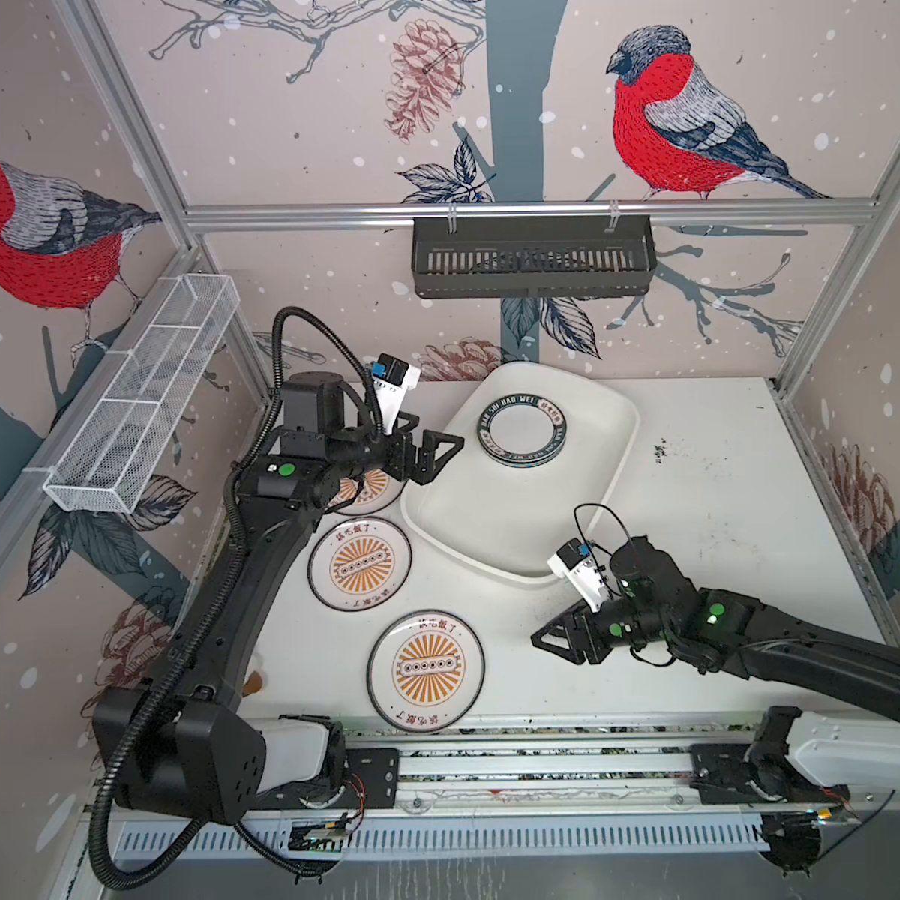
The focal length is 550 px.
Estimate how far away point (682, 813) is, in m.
0.727
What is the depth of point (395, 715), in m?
0.797
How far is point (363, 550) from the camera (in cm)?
97.2
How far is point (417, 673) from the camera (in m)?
0.837
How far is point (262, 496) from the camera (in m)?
0.523
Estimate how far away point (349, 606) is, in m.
0.902
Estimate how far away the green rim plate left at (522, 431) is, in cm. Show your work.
Endpoints: (477, 431), (568, 431)
Physical span ≈ 18.6 cm
Apparent span = 568 - 477 = 91 px
Distance = focal length * physical span / apparent span = 550 * 18.6 / 91 = 112.4 cm
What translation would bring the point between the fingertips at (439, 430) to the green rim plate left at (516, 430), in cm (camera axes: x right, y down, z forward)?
11.9, -0.2, 36.6
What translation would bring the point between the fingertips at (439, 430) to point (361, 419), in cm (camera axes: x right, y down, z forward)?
-9.6, -1.4, -4.8
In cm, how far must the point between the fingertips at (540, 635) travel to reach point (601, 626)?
11.0
